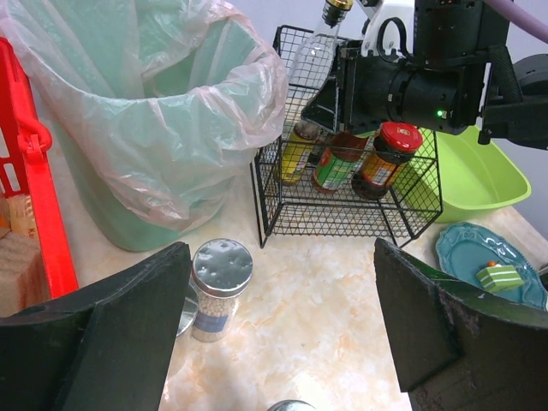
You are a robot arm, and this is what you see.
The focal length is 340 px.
Looking at this wrist camera image, in which direction, left or right, would the silver-lidded jar @ (223, 263) have to be shifted to sit in line with the gripper?

Right.

Going by the photo, to move the red basket @ (27, 139) to where the silver-lidded jar @ (223, 263) is, would you go right or left?

Right.

Please say whether the small bottle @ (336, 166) appears left or right of the red basket @ (27, 139) in the photo.

Right.

Toward which side of the image, left or right, must the red-lidded jar @ (398, 140) move to be horizontally centred?

Left.

With respect to the red basket @ (27, 139), does the silver-lidded jar @ (223, 263) appear down or up in the frame?

Down.

Looking at the frame, which way is the silver-lidded jar @ (223, 263) from the small bottle, up or down?

Down.

If the red basket @ (27, 139) were pushed to the red-lidded jar @ (398, 140), would it move closer to the viewer or farther from the viewer?

Farther.

To head to the silver-lidded jar @ (223, 263), should the red-lidded jar @ (398, 140) move down or up in the image?

Down.

